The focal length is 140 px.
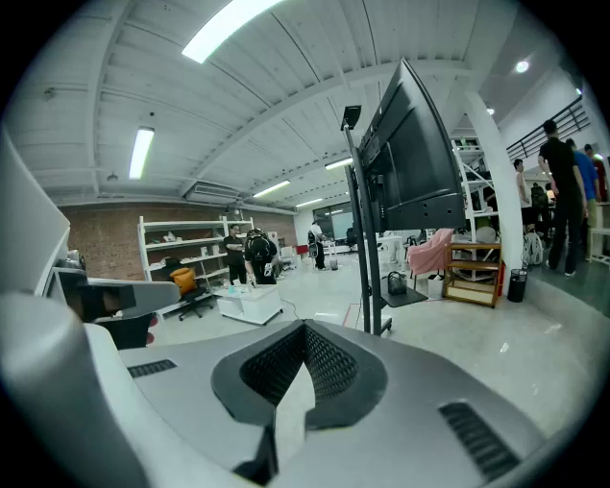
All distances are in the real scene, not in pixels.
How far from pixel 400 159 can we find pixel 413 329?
148.5cm

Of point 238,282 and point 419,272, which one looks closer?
point 419,272

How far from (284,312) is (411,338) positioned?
1.663 metres

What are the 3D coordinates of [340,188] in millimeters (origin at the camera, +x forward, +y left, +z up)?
(5168, -1321, 2067)

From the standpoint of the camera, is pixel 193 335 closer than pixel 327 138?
Yes

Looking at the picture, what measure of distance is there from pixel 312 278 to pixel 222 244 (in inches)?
102.88

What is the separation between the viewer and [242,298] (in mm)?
1733

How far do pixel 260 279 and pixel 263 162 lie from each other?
252.5cm

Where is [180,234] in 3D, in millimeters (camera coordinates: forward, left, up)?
(2895, 3024, 244)

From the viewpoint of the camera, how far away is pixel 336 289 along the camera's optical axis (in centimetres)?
264.9

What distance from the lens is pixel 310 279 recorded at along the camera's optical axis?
3.664 metres

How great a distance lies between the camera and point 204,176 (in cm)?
283.5

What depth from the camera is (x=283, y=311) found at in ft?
6.835

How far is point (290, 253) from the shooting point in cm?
552.8

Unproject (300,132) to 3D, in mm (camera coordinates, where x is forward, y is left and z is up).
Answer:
(2209, 87, 1971)

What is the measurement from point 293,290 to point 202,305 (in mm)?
1980

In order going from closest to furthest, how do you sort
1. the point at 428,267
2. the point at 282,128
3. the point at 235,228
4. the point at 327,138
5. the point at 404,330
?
the point at 404,330 < the point at 428,267 < the point at 282,128 < the point at 327,138 < the point at 235,228

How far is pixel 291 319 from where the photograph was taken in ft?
5.952

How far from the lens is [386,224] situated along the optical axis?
71.8cm

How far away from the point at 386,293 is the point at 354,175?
2.654 ft

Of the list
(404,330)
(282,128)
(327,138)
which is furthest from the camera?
(327,138)

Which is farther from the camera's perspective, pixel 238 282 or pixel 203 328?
pixel 238 282

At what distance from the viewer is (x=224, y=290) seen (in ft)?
6.709
